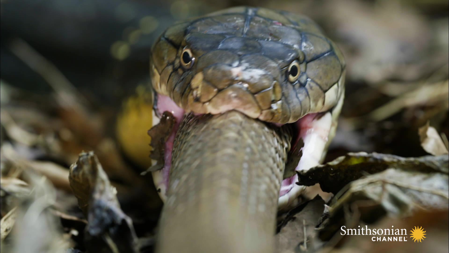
Let me know the depth of the curled dry leaf at (100, 208). About 17.9cm.
